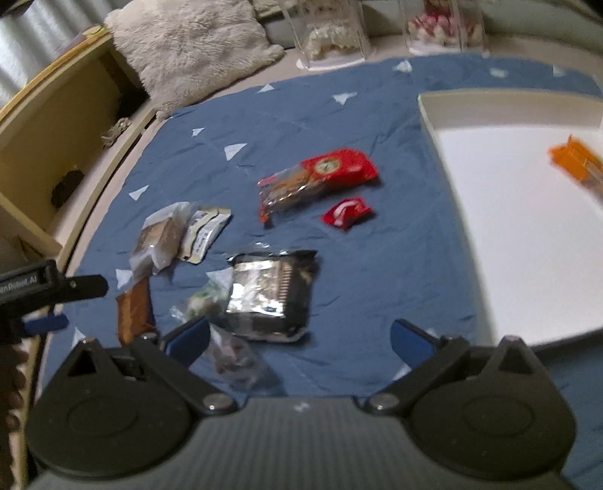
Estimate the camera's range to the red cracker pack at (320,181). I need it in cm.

Around 28cm.

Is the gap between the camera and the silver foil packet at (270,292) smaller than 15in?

yep

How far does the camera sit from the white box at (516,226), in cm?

Around 20cm.

